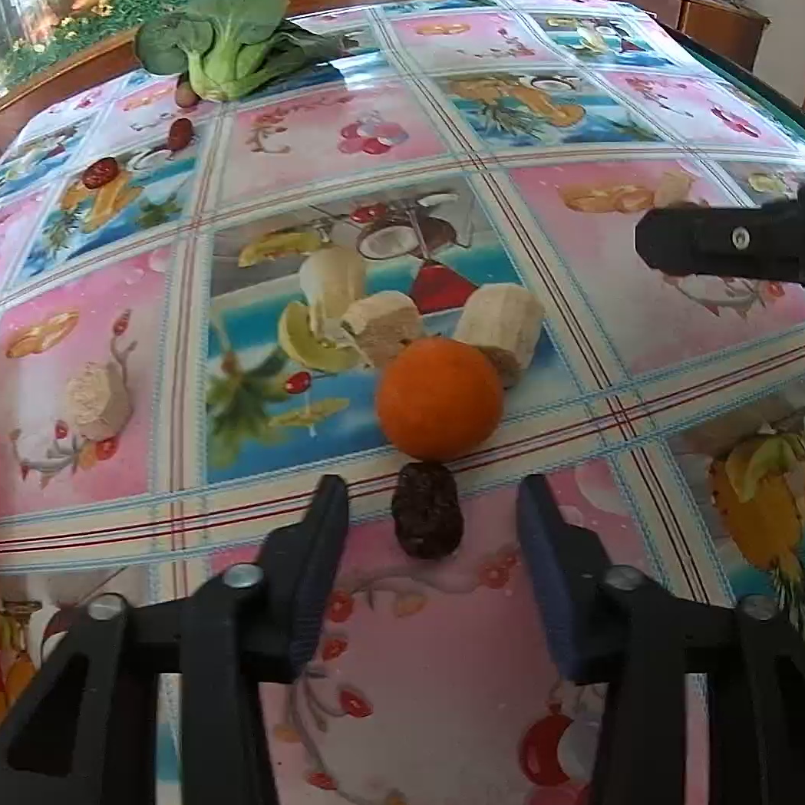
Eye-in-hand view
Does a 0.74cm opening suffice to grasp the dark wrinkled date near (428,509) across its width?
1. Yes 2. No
2
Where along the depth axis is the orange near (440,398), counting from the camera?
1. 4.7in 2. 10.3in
1
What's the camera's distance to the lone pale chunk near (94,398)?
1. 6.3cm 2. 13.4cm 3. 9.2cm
2
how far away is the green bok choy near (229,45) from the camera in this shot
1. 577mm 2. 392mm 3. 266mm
3
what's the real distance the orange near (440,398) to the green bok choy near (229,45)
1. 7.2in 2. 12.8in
2
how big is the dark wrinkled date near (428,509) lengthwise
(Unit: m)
0.026m
